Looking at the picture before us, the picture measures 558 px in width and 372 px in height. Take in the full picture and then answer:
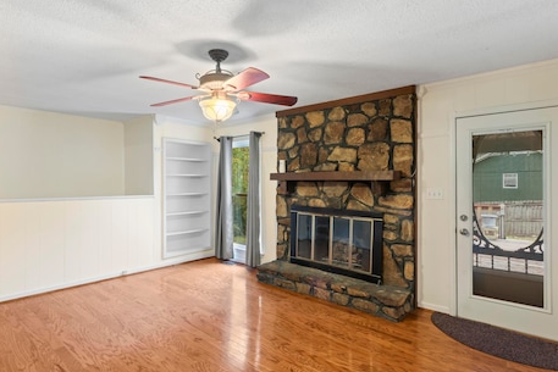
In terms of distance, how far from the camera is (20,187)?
4.81 meters

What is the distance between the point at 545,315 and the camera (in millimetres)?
3264

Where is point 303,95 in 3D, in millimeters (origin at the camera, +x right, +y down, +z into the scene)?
(294, -1135, 4218)

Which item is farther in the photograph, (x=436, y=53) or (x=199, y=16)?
(x=436, y=53)

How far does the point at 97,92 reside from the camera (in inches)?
153

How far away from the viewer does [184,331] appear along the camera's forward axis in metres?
3.22

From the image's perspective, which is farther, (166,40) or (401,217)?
(401,217)

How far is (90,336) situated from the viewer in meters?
3.07

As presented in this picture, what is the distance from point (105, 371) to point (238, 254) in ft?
12.0

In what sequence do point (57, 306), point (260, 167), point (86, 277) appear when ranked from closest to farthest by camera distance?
point (57, 306) → point (86, 277) → point (260, 167)

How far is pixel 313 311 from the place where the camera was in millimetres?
3769

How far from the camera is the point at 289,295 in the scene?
4253 millimetres

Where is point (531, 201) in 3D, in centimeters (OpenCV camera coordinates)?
(235, 14, 332)

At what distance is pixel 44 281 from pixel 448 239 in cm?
485

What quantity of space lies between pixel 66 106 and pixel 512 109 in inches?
215

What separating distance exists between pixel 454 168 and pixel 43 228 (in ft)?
16.2

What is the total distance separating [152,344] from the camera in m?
2.94

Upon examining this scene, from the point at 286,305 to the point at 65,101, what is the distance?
391cm

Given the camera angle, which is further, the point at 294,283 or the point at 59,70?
the point at 294,283

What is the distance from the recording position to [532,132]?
3291 millimetres

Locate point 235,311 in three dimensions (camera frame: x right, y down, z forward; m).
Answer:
(-0.49, 1.36, 3.71)

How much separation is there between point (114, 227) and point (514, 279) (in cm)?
492

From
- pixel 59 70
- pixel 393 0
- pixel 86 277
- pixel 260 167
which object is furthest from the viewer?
pixel 260 167
